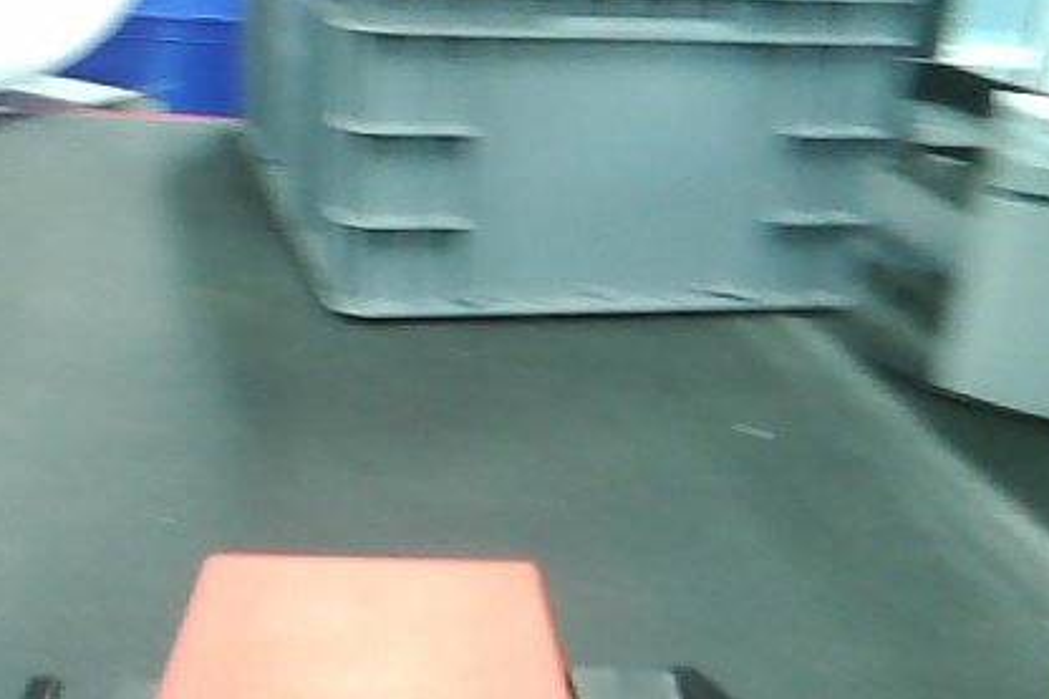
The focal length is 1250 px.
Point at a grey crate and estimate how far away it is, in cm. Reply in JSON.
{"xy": [641, 150], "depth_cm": 87.2}
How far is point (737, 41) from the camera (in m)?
0.846
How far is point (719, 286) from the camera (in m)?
0.927
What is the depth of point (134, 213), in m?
1.075
